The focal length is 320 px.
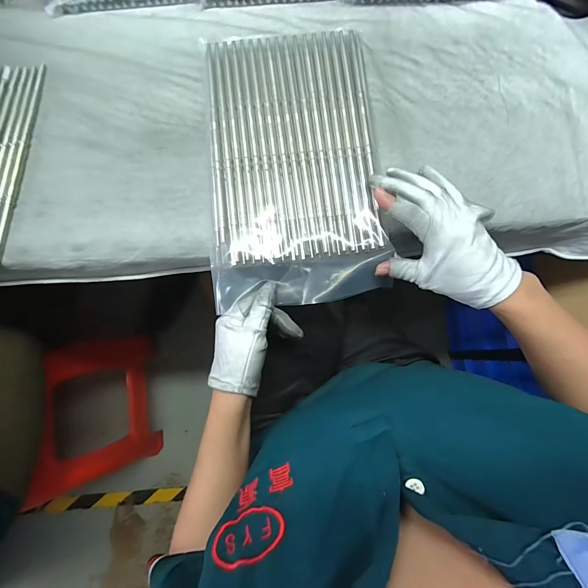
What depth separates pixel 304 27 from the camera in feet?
1.270

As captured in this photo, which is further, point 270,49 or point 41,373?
point 41,373

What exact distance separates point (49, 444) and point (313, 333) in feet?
2.126

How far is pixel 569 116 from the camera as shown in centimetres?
36.2

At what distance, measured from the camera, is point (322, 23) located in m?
0.389

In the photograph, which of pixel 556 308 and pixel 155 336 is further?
pixel 155 336

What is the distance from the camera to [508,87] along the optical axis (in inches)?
14.55

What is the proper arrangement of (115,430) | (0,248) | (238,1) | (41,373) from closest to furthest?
(0,248) < (238,1) < (41,373) < (115,430)

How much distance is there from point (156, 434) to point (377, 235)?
100.3 cm

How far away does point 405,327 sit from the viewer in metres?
1.092

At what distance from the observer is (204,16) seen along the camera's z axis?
1.311 feet

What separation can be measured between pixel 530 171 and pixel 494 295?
0.536 feet

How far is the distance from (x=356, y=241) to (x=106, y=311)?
79.6 centimetres

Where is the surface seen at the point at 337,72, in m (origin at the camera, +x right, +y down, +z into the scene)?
(0.049, -0.251, 0.367)

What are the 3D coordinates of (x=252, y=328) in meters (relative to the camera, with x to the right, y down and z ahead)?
(-0.041, 0.033, 0.313)

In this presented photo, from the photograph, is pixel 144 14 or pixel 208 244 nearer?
pixel 208 244

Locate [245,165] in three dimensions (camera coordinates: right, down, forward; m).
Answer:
(-0.052, -0.136, 0.343)

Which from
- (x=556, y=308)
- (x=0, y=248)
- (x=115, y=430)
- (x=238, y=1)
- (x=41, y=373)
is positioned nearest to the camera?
(x=556, y=308)

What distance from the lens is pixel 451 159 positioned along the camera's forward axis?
0.356 metres

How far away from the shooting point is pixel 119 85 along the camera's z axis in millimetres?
381

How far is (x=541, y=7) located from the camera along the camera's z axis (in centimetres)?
37.8

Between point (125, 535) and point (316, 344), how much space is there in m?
1.036

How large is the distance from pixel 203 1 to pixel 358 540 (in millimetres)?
562
